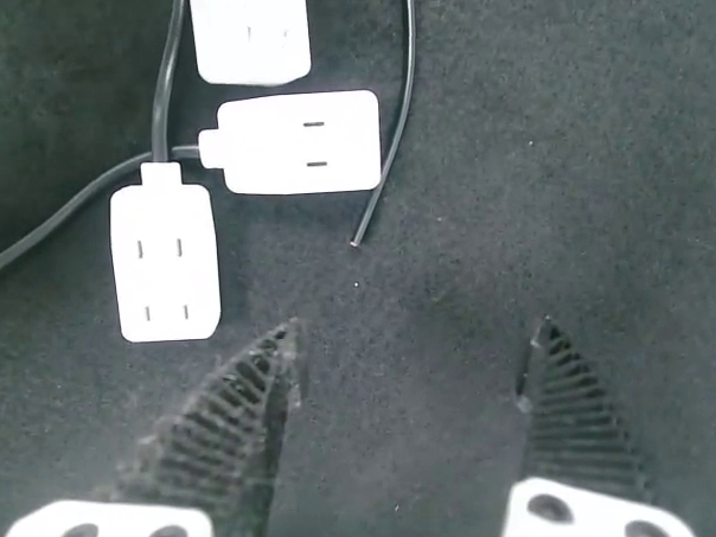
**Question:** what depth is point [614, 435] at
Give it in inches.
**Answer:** approx. 3.7 in

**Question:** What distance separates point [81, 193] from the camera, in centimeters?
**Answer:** approx. 17.7 cm

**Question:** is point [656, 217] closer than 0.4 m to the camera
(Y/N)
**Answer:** Y

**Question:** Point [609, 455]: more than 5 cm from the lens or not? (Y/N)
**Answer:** Y

